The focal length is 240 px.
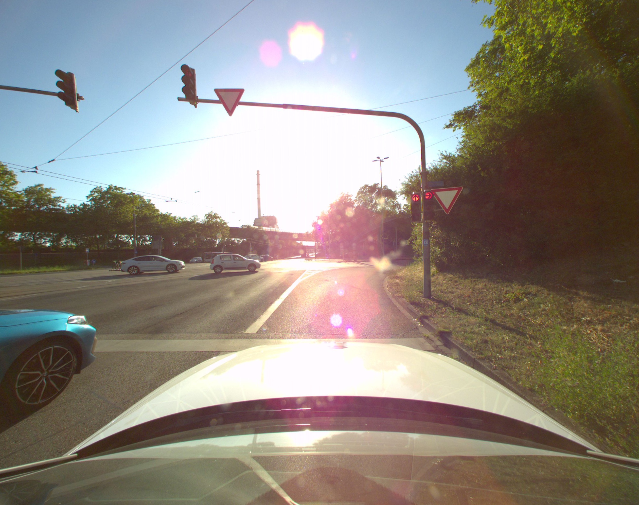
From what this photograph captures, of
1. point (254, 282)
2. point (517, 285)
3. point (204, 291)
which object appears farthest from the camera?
point (254, 282)

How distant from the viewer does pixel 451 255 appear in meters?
9.68

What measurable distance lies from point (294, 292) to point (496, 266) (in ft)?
22.9

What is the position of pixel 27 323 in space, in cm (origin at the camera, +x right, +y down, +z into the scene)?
(-295, 71, 238)

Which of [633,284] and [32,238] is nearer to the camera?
[633,284]

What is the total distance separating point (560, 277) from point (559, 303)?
1266mm

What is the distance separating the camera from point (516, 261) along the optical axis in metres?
7.02

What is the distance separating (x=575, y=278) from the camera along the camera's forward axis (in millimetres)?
5122

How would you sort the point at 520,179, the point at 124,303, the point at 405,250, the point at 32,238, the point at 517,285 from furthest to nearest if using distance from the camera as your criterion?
1. the point at 405,250
2. the point at 32,238
3. the point at 124,303
4. the point at 520,179
5. the point at 517,285

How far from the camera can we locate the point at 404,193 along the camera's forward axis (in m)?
10.9

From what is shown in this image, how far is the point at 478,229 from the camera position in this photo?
27.2 ft

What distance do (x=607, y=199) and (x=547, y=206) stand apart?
1.11 m

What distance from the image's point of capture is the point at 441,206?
6.81m

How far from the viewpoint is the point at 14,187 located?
3222 cm

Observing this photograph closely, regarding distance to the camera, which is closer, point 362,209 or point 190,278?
point 190,278

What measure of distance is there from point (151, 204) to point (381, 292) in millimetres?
80376

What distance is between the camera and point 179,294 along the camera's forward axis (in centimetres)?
930

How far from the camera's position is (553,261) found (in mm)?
6323

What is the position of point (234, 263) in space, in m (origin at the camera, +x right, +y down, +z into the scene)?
(-7.20, 1.00, 19.21)

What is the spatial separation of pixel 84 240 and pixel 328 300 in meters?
69.5

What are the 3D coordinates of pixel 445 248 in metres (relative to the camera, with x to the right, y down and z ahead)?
(4.91, -0.10, 9.63)

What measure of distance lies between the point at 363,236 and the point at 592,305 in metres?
66.6

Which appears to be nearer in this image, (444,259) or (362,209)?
(444,259)
